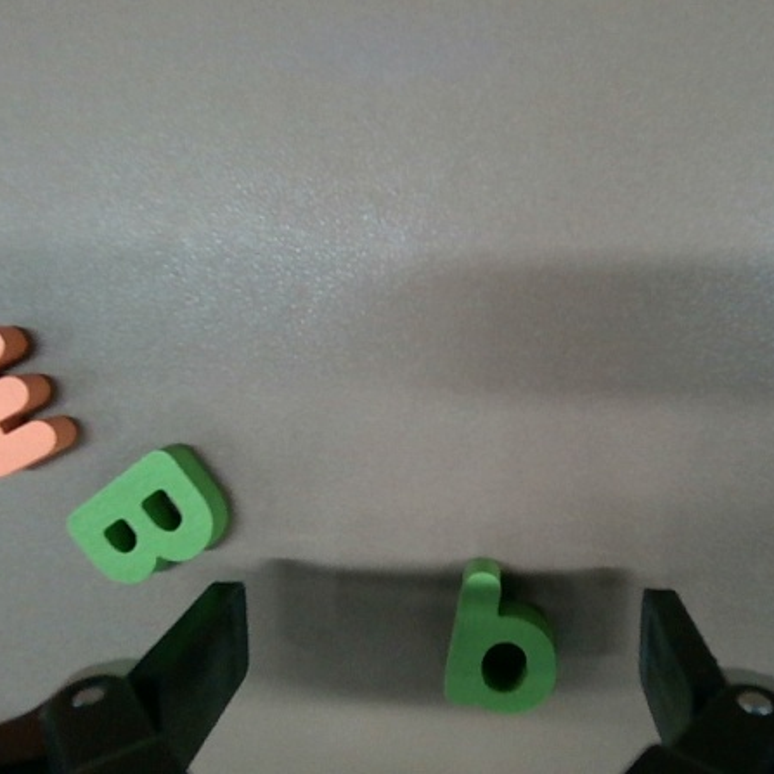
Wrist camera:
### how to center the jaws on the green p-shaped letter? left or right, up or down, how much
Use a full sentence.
The in-plane displacement between the gripper axis and the green p-shaped letter amounts to 1.3 centimetres to the right and 0.4 centimetres down.

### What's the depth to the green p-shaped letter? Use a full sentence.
Measured from the camera, the green p-shaped letter is 16.0 centimetres away.

